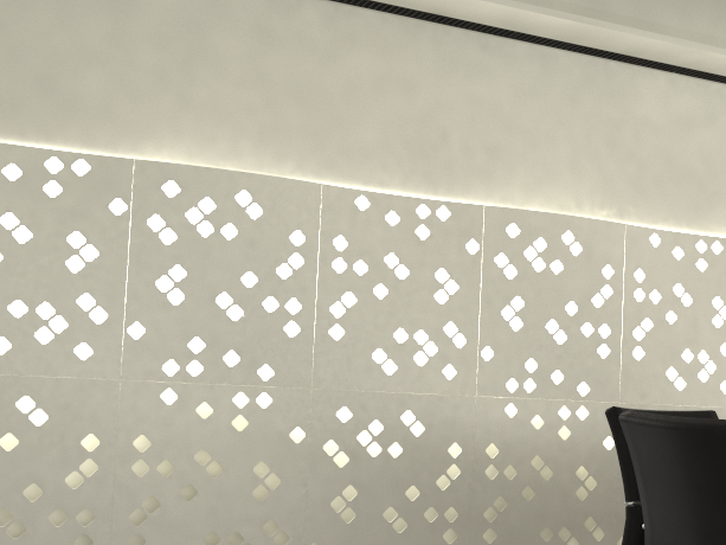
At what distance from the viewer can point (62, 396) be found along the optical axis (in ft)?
9.75

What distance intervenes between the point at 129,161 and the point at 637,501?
1.75 metres

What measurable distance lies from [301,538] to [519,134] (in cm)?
160

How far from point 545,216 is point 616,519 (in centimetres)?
112

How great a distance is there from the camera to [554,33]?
3.67m

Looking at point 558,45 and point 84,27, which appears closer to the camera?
point 84,27

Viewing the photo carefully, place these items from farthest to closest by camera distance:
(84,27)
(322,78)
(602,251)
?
(602,251), (322,78), (84,27)

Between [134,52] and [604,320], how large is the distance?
185 cm

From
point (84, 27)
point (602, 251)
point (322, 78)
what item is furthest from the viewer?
point (602, 251)

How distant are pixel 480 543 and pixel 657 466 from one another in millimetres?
1800

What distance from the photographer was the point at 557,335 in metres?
3.75

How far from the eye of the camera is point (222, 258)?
126 inches

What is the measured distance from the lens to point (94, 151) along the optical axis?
314 centimetres

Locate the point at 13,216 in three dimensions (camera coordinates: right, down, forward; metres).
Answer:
(-1.00, -0.16, 3.03)

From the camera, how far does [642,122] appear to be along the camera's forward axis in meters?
3.98

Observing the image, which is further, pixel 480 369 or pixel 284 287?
pixel 480 369

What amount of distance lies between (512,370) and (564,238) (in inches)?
21.2

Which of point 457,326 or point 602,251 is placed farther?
point 602,251

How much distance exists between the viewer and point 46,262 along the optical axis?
3001 millimetres

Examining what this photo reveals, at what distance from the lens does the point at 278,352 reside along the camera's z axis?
10.7ft

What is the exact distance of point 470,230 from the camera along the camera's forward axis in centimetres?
357

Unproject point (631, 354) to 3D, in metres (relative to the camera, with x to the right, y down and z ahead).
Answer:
(0.98, 0.30, 3.80)

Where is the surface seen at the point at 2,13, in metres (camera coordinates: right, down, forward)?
(-1.03, -0.74, 3.07)
